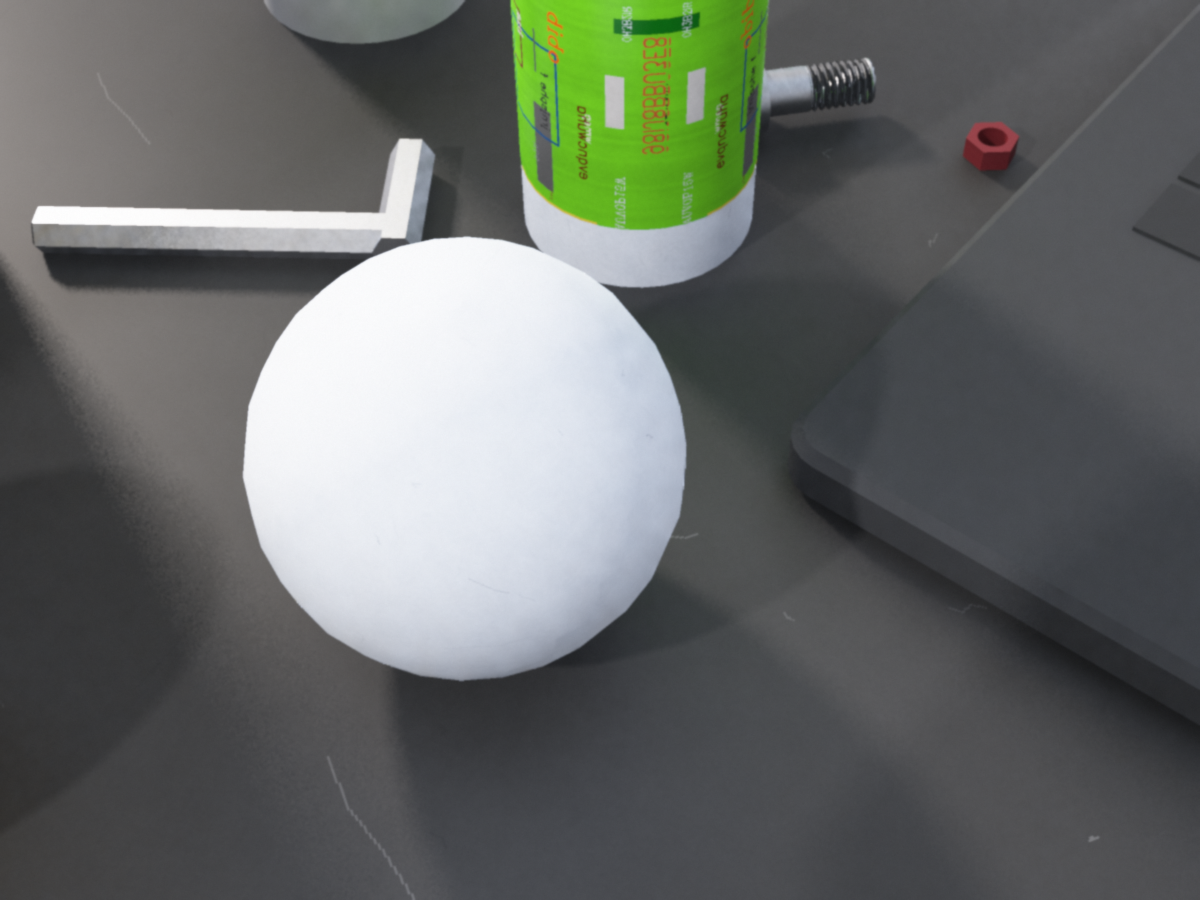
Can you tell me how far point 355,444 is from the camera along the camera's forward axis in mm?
223

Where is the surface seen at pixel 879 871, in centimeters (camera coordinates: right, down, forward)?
(4.1, 6.2, 24.5)

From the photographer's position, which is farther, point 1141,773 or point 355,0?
point 355,0

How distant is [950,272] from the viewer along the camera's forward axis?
310mm

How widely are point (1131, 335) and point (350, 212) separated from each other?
15.5 cm

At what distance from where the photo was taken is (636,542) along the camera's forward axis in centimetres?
23.5

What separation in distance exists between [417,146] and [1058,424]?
0.142 metres

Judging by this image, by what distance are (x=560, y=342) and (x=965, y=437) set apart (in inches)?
3.48

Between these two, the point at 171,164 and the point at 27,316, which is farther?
the point at 171,164

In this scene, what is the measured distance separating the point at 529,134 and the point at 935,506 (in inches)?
4.11

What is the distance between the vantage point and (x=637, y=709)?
26.3 cm

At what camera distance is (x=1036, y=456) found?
0.280m

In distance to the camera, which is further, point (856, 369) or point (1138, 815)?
point (856, 369)

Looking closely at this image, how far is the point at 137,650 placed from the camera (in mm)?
271

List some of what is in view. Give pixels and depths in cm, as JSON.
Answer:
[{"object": "nut", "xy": [990, 146], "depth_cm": 34.4}, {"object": "hex key", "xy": [251, 225], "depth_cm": 32.6}]

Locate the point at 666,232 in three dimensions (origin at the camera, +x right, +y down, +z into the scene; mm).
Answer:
(13, -41, 315)

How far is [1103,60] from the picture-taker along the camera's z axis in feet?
1.216

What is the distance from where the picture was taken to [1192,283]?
12.09 inches
